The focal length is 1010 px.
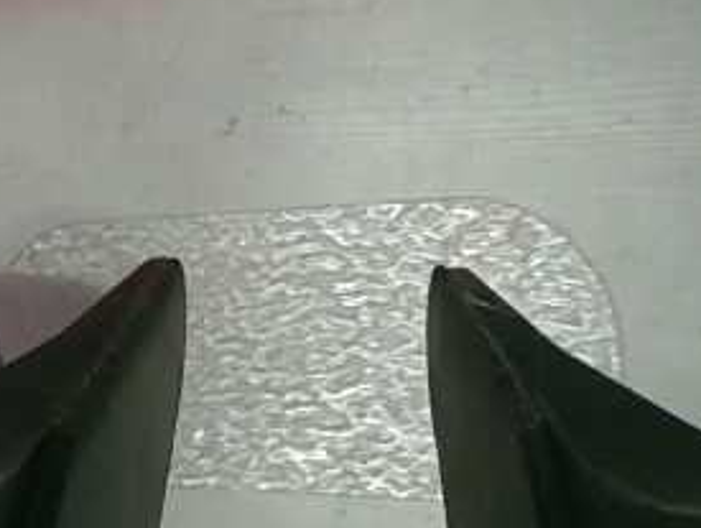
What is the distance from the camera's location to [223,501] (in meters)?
0.441

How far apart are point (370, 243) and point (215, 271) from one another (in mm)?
73

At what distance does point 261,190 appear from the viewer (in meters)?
0.432

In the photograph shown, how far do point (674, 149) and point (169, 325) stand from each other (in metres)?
0.282

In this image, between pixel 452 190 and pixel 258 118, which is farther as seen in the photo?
pixel 258 118

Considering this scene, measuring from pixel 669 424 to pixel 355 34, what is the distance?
1.130 ft

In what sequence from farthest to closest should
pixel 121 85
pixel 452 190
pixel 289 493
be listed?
pixel 121 85
pixel 289 493
pixel 452 190

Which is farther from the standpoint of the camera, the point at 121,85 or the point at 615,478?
the point at 121,85

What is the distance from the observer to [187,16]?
44.5 centimetres

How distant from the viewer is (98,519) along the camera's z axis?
3.64 inches

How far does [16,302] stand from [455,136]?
186mm

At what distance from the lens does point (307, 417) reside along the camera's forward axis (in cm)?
42.5

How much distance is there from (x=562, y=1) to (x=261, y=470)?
0.750ft

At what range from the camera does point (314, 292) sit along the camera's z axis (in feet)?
1.388

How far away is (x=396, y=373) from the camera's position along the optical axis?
16.15 inches

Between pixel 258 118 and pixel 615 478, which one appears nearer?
pixel 615 478

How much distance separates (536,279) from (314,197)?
9.8cm

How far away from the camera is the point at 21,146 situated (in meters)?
0.480

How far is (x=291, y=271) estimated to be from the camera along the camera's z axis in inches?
16.79

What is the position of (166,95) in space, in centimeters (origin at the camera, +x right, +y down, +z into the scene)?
(-8.3, -7.6, 44.9)

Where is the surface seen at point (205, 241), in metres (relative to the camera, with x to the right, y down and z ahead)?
(-0.064, -0.010, 0.442)

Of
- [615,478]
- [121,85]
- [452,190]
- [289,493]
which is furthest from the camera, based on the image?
[121,85]

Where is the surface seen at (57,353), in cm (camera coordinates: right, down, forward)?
(-3.0, 0.9, 10.4)
